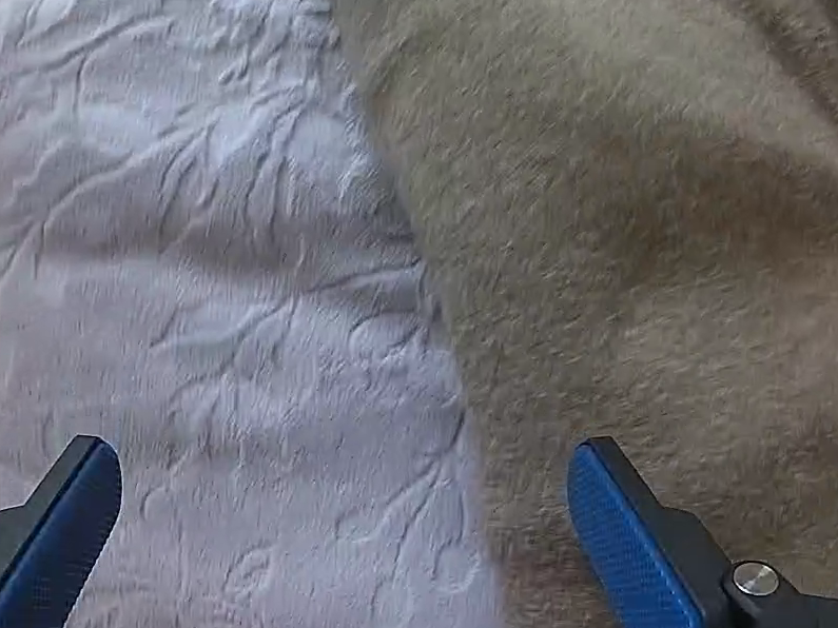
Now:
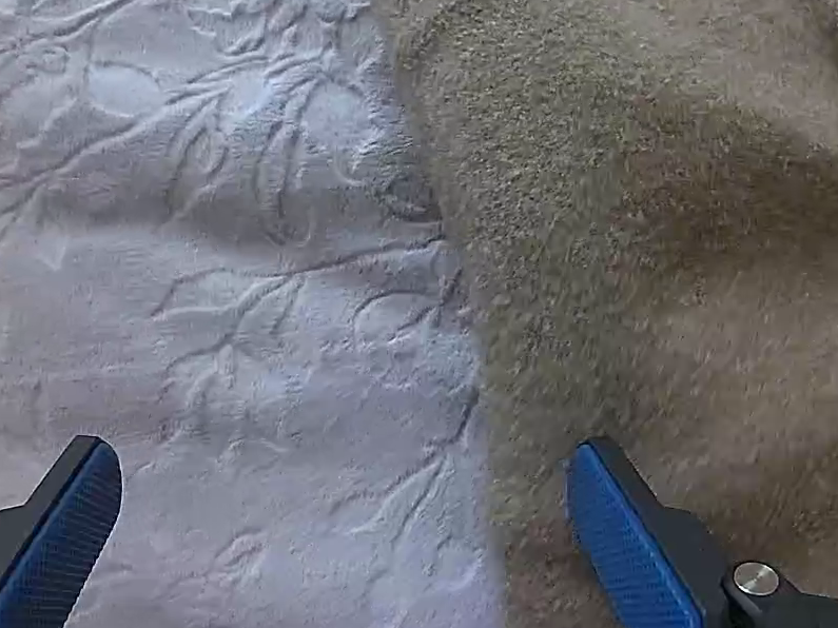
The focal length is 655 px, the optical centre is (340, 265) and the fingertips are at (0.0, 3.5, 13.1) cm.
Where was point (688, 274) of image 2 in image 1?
[645, 285]
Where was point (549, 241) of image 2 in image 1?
[504, 268]
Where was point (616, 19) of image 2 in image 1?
[560, 37]
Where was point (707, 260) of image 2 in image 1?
[662, 269]
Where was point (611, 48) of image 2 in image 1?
[557, 68]
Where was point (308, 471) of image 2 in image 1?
[312, 487]
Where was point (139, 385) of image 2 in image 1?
[146, 412]
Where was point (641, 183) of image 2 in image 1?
[591, 203]
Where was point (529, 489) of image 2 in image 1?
[513, 498]
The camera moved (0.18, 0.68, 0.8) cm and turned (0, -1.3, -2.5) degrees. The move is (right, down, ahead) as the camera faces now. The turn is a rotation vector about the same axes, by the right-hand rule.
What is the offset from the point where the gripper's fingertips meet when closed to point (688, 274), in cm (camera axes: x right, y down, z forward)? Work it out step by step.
Same point in image 1: (645, 285)
Lens distortion: too large to triangulate
Depth by eye ~ 14.2 cm
Right of the camera ~ 8.4 cm
Down from the camera ~ 0.2 cm
Offset = (right, down, depth) - fingertips = (8.4, 0.2, 14.2) - (0.0, 3.5, 13.1) = (8.4, -3.3, 1.1) cm
Between the fingers? no
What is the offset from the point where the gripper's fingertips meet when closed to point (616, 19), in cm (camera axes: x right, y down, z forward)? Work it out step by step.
Same point in image 1: (560, 37)
Lens distortion: too large to triangulate
Depth by eye ~ 15.9 cm
Right of the camera ~ 7.5 cm
Down from the camera ~ -6.8 cm
Offset = (right, down, depth) - fingertips = (7.5, -6.8, 15.9) - (0.0, 3.5, 13.1) = (7.5, -10.3, 2.8) cm
Between the fingers? no
